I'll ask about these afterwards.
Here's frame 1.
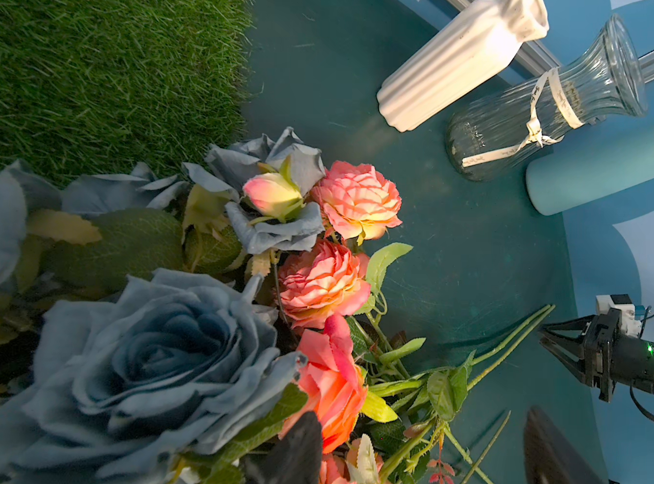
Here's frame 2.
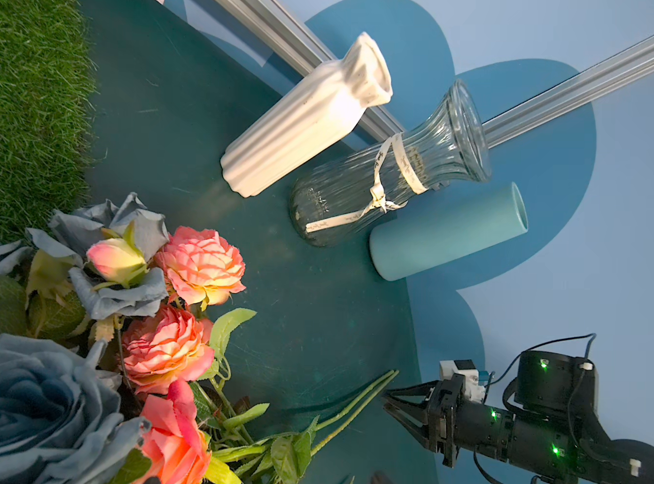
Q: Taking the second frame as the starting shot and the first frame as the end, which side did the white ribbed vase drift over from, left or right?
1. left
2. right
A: 1.
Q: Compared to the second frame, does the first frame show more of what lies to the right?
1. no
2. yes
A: 1.
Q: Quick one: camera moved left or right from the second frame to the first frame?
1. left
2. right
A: 1.
